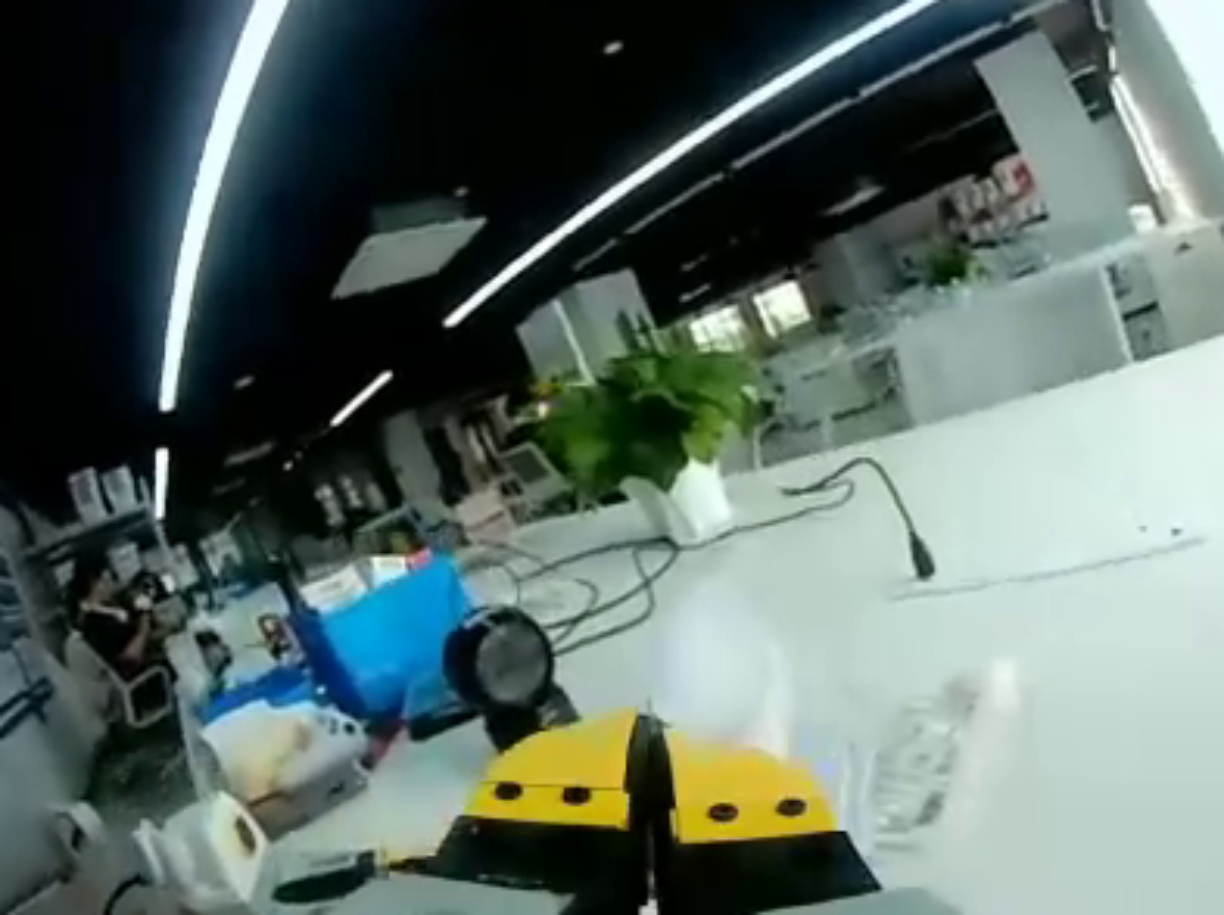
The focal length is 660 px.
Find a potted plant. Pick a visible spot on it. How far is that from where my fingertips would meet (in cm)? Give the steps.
Where the fingertips would meet: at (732, 671), depth ≈ 12.8 cm
Potted plant: at (649, 427), depth ≈ 99.6 cm
Forward = object depth - fingertip depth = 99.6 - 12.8 = 86.8 cm
Right of the fingertips ≈ -5.4 cm
Down from the fingertips ≈ -1.7 cm
Total distance = √(forward² + right² + down²) = √(86.8² + (-5.4)² + (-1.7)²) = 87.0 cm
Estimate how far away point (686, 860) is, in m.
0.065
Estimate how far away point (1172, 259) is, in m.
2.185
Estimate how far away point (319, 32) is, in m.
2.059
